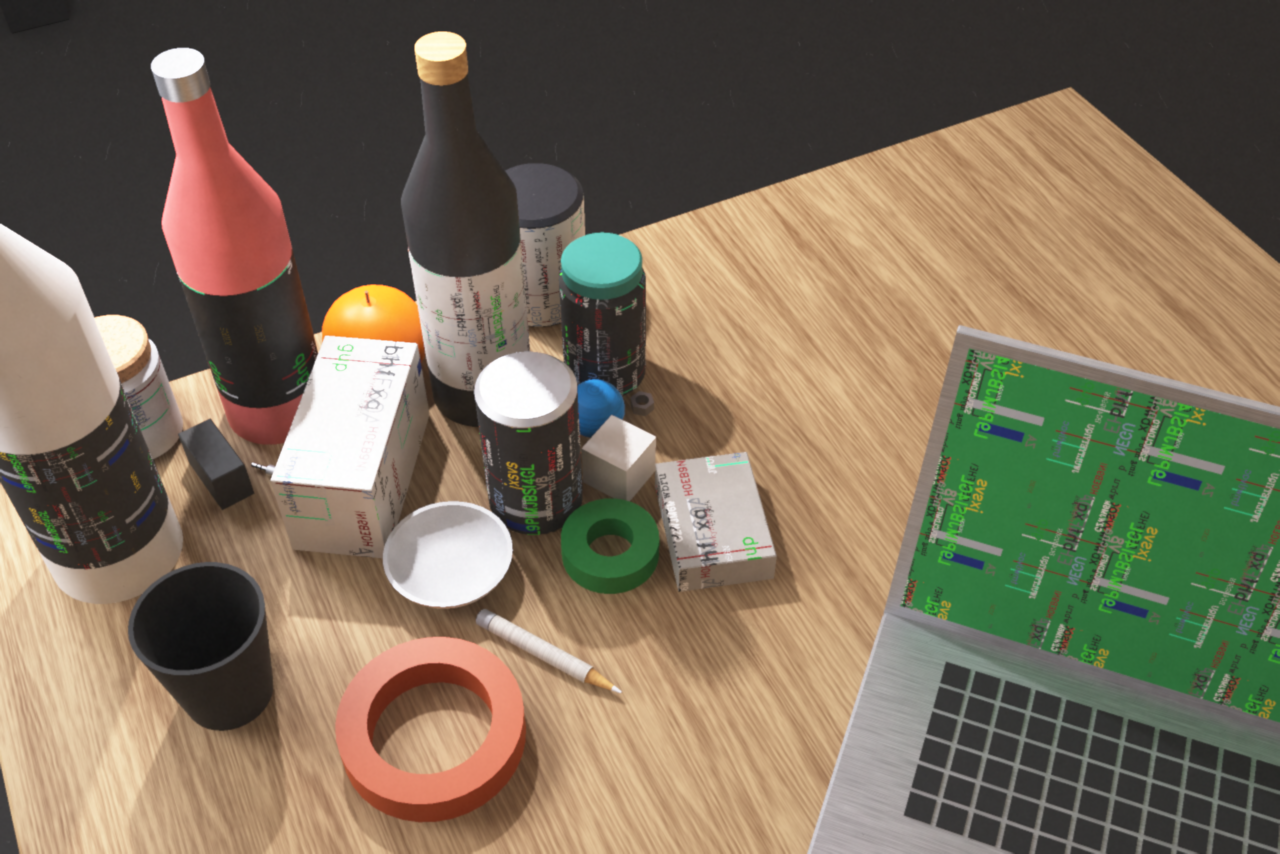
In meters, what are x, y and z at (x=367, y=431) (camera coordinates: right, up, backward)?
(-0.181, -0.003, -0.922)

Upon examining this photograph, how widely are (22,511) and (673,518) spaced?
0.41 metres

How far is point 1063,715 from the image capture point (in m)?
0.85

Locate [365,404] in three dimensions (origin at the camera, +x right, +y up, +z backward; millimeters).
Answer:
(-186, 15, -938)

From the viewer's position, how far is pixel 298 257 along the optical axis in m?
2.28

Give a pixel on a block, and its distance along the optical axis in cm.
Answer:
(216, 463), 96.0 cm

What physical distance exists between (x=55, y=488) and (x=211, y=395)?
22.5 cm

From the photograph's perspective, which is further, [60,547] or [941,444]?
[60,547]

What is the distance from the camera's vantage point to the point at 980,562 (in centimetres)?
85.7

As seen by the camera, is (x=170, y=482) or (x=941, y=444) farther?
(x=170, y=482)

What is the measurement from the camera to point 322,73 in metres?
2.62

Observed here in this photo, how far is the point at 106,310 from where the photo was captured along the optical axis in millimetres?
2200

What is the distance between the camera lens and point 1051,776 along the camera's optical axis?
829 millimetres

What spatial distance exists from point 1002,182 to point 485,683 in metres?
0.66

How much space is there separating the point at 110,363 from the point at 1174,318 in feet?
2.60

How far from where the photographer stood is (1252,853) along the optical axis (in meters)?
0.80

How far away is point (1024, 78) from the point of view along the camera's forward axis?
261.2 cm

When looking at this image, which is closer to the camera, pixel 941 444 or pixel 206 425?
pixel 941 444
